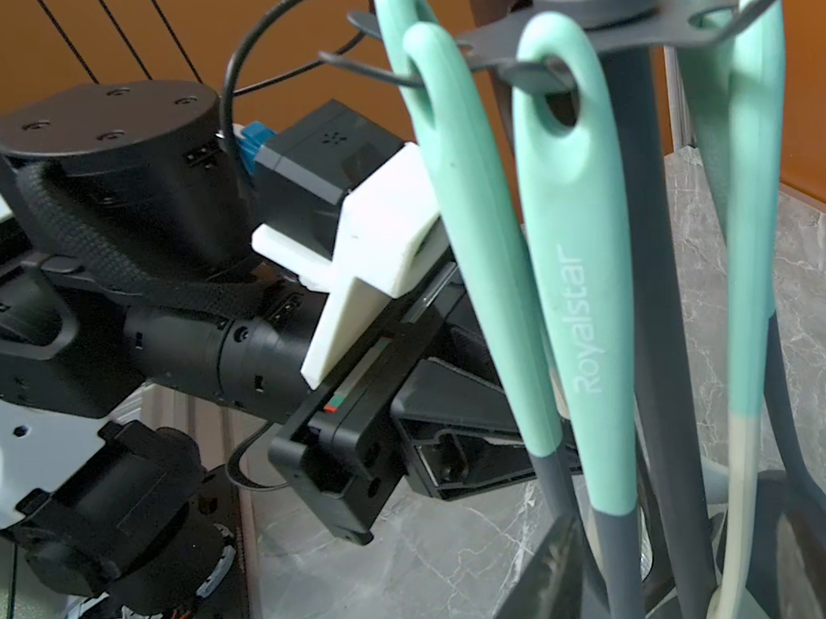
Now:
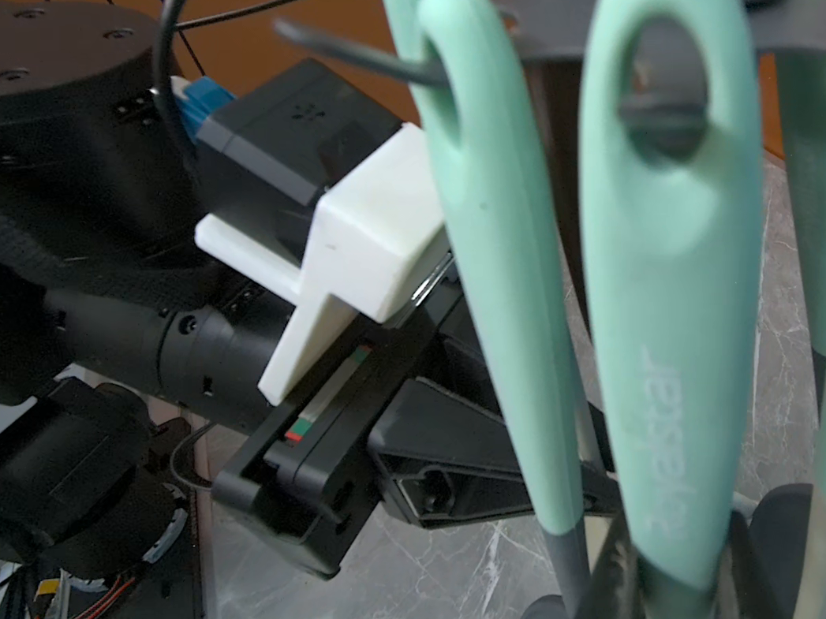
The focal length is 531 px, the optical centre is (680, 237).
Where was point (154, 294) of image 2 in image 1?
[216, 303]
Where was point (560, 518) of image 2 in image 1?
[542, 441]
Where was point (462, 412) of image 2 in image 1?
[468, 384]
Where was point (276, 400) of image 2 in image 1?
[315, 384]
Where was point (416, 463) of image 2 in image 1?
[431, 427]
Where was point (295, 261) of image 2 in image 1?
[328, 254]
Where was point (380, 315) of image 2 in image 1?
[395, 291]
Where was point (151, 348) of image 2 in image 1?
[212, 357]
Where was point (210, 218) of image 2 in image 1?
[262, 227]
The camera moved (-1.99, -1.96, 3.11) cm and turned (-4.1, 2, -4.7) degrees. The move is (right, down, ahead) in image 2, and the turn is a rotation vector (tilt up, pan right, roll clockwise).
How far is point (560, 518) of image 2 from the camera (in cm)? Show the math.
Match in image 1: (542, 441)
Lens distortion: small, but non-square pixels can throw off triangulation
Estimated depth ≈ 11.7 cm
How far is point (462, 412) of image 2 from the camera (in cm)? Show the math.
Match in image 1: (468, 384)
Lens distortion: small, but non-square pixels can throw off triangulation
Estimated depth ≈ 15.9 cm
